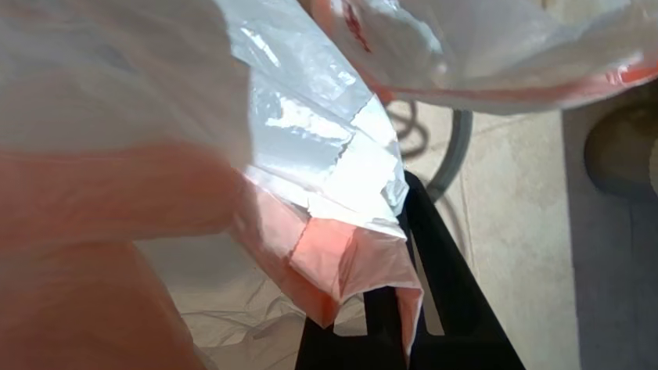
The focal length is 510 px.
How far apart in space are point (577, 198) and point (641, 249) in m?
0.183

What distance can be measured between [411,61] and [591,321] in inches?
22.23

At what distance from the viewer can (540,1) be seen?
0.337m

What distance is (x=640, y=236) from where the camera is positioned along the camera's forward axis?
807 mm

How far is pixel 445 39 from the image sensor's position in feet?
1.433

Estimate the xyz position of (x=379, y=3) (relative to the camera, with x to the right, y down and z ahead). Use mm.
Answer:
(47, -171, 487)

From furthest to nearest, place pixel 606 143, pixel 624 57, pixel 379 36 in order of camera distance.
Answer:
1. pixel 606 143
2. pixel 379 36
3. pixel 624 57

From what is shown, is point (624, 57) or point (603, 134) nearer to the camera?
point (624, 57)

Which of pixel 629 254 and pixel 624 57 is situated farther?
pixel 629 254

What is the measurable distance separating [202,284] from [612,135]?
1.874 feet

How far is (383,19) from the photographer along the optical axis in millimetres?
485

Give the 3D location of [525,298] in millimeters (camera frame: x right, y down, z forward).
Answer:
(281, 163, 721)

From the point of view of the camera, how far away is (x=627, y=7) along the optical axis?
11.40 inches

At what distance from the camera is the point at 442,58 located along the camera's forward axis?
1.414ft

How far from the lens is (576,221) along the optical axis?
74.3 cm

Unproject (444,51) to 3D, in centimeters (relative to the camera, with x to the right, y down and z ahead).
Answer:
(9.7, -11.3, 43.3)

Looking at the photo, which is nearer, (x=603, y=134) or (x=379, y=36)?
(x=379, y=36)

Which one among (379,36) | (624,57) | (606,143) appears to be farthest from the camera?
(606,143)

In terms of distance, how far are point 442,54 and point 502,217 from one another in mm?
324

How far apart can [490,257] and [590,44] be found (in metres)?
0.421

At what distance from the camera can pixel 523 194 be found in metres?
0.691

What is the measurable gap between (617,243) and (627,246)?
0.025 m

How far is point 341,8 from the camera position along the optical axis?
516 mm
